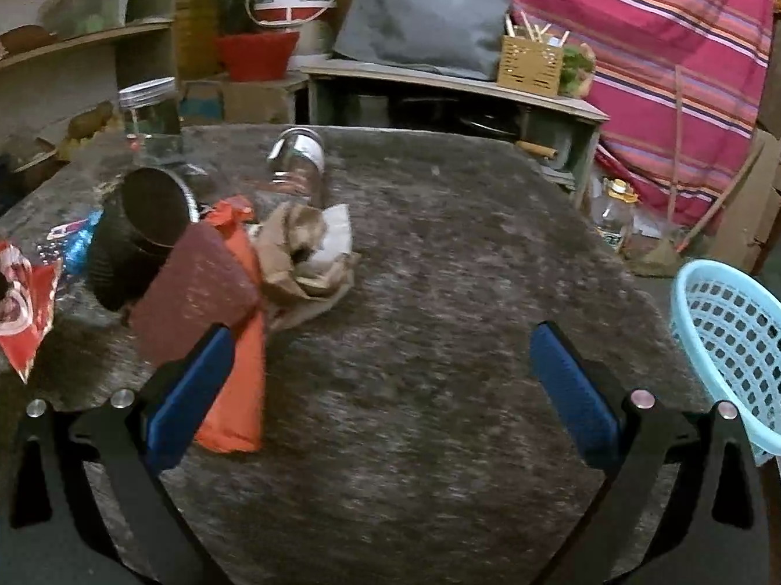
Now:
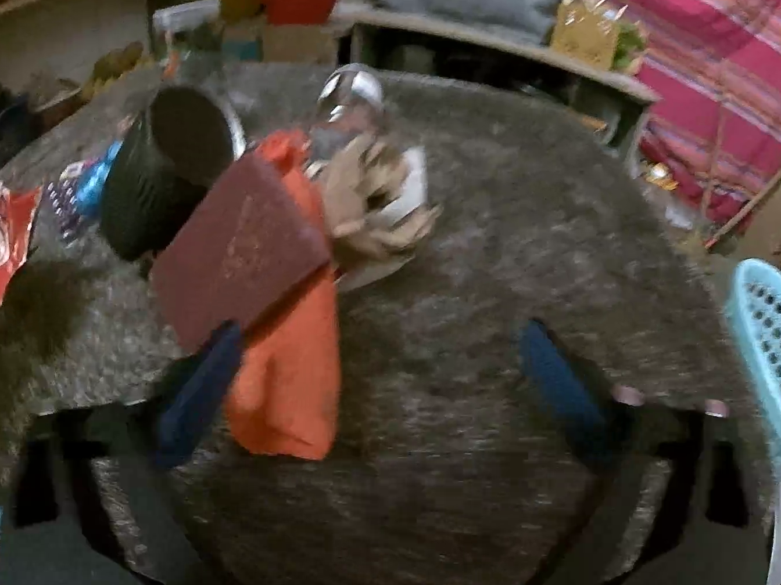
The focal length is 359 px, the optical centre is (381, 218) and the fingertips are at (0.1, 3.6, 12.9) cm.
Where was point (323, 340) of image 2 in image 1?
[253, 361]
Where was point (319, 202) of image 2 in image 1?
[256, 257]
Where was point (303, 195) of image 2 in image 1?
[242, 252]
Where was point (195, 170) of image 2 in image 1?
[159, 236]
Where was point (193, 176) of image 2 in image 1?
[158, 241]
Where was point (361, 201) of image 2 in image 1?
[287, 255]
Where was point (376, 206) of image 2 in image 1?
[300, 258]
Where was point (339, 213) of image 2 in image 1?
[271, 265]
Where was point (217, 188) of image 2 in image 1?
[176, 250]
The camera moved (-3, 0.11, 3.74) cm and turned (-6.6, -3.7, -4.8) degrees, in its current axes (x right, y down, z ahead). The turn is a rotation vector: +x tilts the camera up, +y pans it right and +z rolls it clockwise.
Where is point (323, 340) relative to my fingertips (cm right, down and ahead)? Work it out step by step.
In image 1: (253, 361)
Lens distortion: too large to triangulate
Estimated depth ≈ 10.5 cm
Right of the camera ≈ -1.8 cm
Down from the camera ≈ 3.7 cm
Offset = (right, down, depth) - fingertips = (-1.8, 3.7, 10.5) - (0.1, 3.6, 12.9) = (-1.9, 0.1, -2.4) cm
Would closing now pinch that exact spot? yes
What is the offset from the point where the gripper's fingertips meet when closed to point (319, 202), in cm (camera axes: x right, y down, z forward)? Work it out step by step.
In image 1: (256, 257)
Lens distortion: too large to triangulate
Estimated depth ≈ 14.4 cm
Right of the camera = (x - centre x) * depth / focal length = (319 - 381) * 14.4 / 359 = -2.5 cm
Down from the camera = (y - centre y) * depth / focal length = (202 - 218) * 14.4 / 359 = -0.6 cm
Offset = (right, down, depth) - fingertips = (-2.5, -0.6, 14.4) - (0.1, 3.6, 12.9) = (-2.6, -4.2, 1.5) cm
Would closing now pinch that exact spot? no
